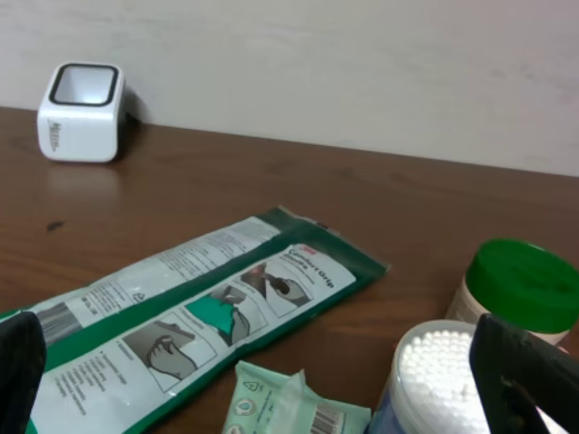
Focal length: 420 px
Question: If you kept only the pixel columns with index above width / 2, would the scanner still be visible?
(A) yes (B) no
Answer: B

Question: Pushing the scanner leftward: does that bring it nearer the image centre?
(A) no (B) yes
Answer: A

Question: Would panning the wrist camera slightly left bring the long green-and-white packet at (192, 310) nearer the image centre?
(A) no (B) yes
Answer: B

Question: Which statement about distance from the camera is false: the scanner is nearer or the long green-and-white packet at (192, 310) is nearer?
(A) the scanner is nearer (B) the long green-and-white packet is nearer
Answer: A

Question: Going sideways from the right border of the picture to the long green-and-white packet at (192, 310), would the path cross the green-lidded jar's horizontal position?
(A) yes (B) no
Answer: A

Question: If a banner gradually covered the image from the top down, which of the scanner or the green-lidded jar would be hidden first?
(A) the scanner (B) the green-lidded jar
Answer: A

